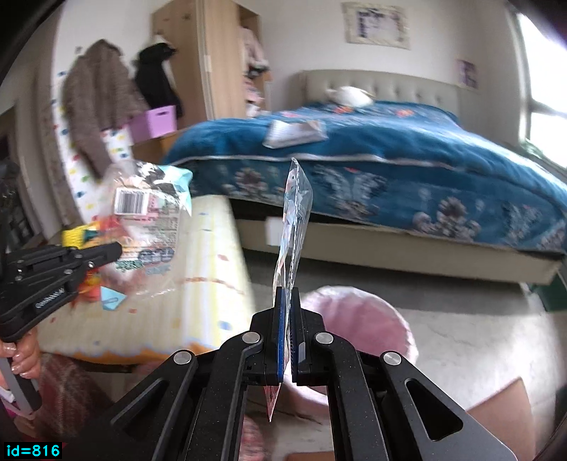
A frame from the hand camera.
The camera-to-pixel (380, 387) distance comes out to 60 mm.
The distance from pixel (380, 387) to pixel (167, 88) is 1966 mm.
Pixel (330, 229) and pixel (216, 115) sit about 1437 mm from each other.
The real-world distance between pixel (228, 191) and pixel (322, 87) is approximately 1965 mm.
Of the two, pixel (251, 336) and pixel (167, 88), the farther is pixel (167, 88).
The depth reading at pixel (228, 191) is 680 mm.
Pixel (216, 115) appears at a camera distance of 1476 mm.
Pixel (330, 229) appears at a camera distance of 669 mm.
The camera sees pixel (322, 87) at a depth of 1877 mm.
